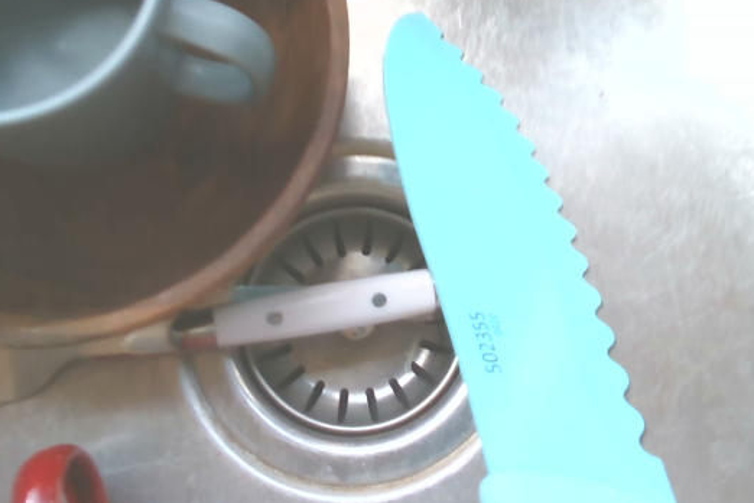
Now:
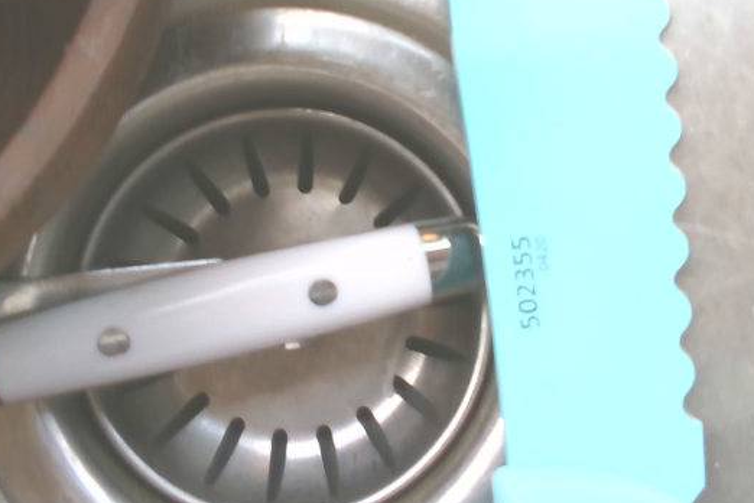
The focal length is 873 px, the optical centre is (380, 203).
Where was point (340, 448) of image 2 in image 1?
[378, 398]
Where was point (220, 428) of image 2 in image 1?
[312, 384]
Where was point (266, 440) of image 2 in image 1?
[337, 392]
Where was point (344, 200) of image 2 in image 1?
[388, 260]
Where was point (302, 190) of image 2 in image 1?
[364, 253]
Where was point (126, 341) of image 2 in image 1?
[280, 318]
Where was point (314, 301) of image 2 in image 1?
[374, 305]
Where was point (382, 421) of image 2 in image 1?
[402, 385]
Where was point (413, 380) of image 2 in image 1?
[422, 364]
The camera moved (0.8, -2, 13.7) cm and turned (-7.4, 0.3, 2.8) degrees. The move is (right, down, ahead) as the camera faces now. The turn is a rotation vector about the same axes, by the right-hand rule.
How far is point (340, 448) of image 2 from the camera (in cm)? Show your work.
In image 1: (378, 398)
Lens distortion: small
Without the rotation = (378, 398) rotated by (7.4, -0.3, -2.8) degrees = (380, 282)
Parallax in y = 282 - 448 = -166 px
Pixels from centre = 282 - 203 = 79 px
Depth = (focal length * move down - pixels from centre * move ahead) / parallax = (873 * (-2) - 79 * 13.7) / (-166) = (-1746 - 1082.3) / (-166) = -2828.3 / (-166) = 17.0 cm
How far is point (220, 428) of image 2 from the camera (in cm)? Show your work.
In image 1: (312, 384)
Lens distortion: small
Without the rotation = (312, 384) rotated by (7.4, -0.3, -2.8) degrees = (315, 272)
Parallax in y = 272 - 428 = -156 px
Pixels from centre = 272 - 203 = 69 px
Depth = (focal length * move down - pixels from centre * move ahead) / parallax = (873 * (-2) - 69 * 13.7) / (-156) = (-1746 - 945.3) / (-156) = -2691.3 / (-156) = 17.3 cm
